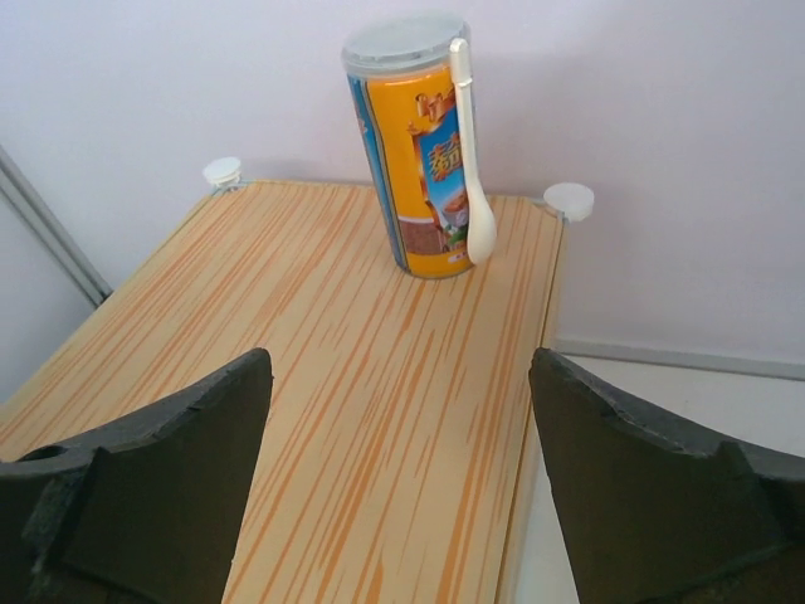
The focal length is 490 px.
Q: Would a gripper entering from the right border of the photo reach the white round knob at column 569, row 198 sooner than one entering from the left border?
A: yes
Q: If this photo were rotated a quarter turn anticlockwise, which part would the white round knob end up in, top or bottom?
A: top
